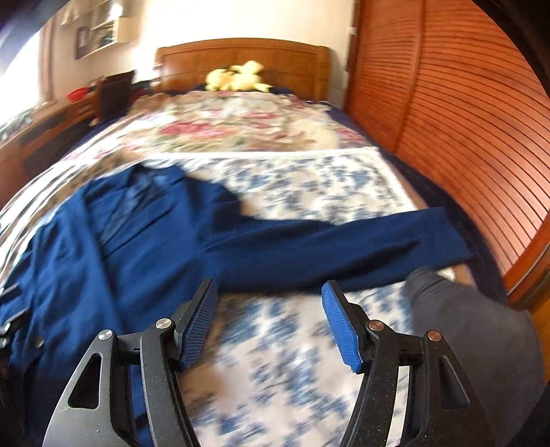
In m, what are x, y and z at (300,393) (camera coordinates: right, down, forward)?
(0.032, 0.166, 0.163)

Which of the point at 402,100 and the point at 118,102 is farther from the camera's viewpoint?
the point at 118,102

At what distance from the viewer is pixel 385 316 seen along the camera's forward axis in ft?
0.726

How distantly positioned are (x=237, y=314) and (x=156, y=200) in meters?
0.282

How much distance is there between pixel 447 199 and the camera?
36.1 cm

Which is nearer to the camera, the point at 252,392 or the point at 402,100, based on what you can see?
the point at 252,392

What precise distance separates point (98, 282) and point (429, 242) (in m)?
0.514

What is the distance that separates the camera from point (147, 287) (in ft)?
0.743

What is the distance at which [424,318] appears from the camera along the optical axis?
0.164 m

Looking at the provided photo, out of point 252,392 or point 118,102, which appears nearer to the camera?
point 252,392

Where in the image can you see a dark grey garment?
[474,327]

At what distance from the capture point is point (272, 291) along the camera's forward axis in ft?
0.836

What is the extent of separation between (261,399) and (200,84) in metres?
1.756

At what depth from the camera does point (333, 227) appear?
1.073 ft

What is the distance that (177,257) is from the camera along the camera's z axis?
0.262 meters

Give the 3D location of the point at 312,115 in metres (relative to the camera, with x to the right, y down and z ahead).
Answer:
(0.226, -0.589, 0.983)

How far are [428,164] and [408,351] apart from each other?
696 millimetres

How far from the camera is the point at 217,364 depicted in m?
0.185
